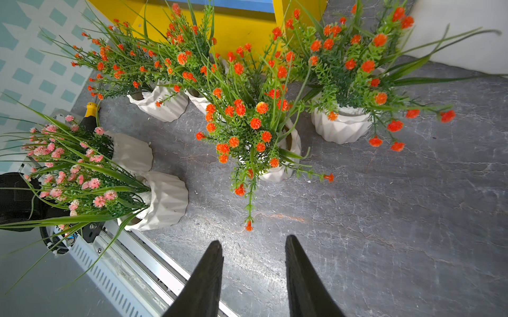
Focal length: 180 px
Lateral offset, tool tip to the orange-blossom plant seen at x=344, y=52 in millimeters? Roughly is fine. 86 mm right
How long is a straight line from the fingertips to the white pot seen at x=168, y=197 in millimeters? Roughly is fine. 237 mm
How much does the wrist need to advance for the fingertips to be even with the orange-blossom plant seen at x=344, y=52 in millimeters? Roughly is fine. 123 mm
